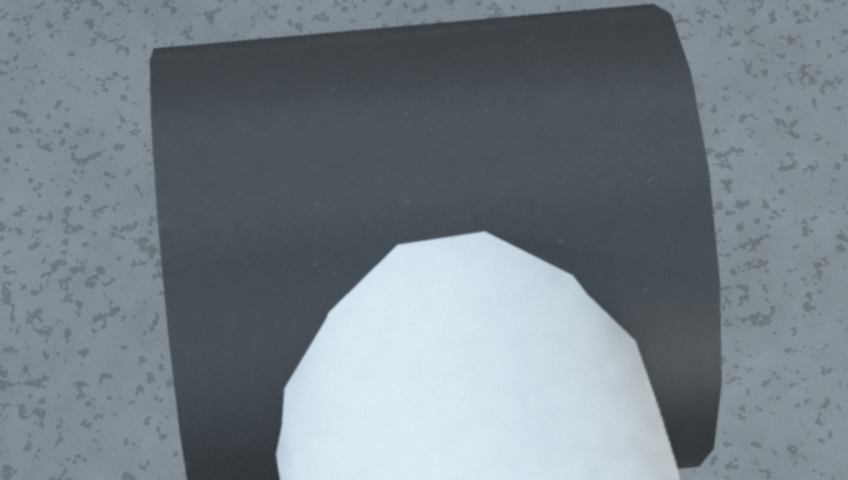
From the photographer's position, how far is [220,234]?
0.525 m

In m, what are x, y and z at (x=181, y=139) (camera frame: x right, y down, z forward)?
(-0.052, -0.022, 0.534)

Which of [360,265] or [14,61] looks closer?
[360,265]

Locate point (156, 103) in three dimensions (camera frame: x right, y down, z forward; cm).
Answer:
(-5.8, -3.0, 54.1)

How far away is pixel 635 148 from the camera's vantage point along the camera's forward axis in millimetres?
533

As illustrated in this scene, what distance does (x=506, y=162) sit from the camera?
1.744ft

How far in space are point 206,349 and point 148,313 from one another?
548 millimetres

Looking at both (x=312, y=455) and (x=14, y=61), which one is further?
(x=14, y=61)

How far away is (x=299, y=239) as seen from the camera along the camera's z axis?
0.526 metres

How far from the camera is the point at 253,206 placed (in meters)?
0.526

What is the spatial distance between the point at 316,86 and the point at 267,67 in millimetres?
14

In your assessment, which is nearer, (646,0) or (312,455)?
(312,455)

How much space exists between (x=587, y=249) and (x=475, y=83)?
4.5 centimetres

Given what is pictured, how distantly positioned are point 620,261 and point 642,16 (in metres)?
0.064

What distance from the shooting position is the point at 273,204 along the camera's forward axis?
20.73 inches

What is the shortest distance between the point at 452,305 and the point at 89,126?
623mm

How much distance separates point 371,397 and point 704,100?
2.093 ft

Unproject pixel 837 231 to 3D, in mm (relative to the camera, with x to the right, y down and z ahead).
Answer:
(181, -4, 1089)

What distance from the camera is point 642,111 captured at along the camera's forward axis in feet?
1.764

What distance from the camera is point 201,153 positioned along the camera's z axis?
0.532 m

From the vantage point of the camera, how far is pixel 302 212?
526mm
